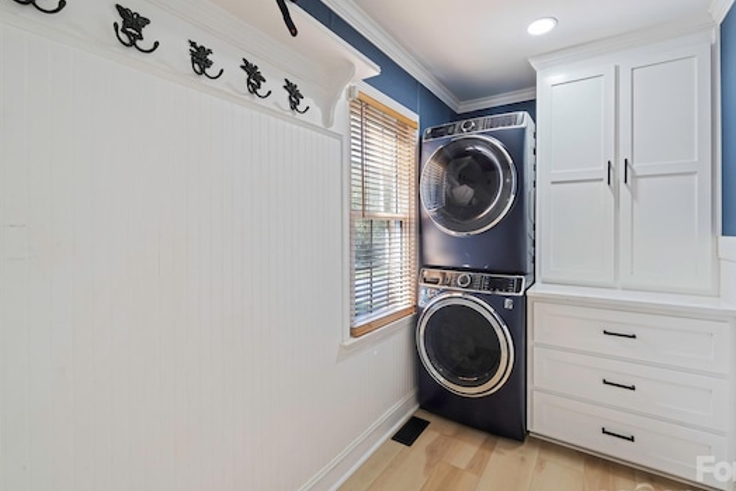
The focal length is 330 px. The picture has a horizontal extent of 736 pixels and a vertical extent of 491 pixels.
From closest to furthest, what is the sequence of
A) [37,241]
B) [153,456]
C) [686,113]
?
[37,241], [153,456], [686,113]

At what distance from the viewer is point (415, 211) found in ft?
7.14

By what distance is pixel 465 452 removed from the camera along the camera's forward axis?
1841mm

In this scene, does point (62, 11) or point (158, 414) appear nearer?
point (62, 11)

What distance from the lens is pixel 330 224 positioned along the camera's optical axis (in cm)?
156

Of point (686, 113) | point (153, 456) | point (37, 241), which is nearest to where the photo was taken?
point (37, 241)

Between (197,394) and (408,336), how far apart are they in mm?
1347

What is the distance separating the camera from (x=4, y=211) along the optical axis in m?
0.76

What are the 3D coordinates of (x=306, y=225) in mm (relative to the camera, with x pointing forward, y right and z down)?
(1450, -257, -87)

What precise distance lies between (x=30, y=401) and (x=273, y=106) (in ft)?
3.56

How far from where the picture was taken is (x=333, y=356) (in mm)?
1601

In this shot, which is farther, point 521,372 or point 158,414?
point 521,372

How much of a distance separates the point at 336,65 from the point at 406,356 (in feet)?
5.69

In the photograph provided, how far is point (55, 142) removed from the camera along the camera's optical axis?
0.82 m

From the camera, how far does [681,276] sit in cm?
161

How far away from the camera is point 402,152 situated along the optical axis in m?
2.07

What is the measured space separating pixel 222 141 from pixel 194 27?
35 cm

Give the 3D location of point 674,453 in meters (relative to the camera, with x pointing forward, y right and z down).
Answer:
(1.49, 1.49, 1.00)

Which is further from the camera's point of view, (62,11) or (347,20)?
(347,20)

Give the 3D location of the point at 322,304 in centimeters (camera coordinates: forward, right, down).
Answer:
(153, -20, 27)

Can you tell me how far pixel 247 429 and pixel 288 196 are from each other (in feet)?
2.92

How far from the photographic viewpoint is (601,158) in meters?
1.81

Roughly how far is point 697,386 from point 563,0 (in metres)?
1.92
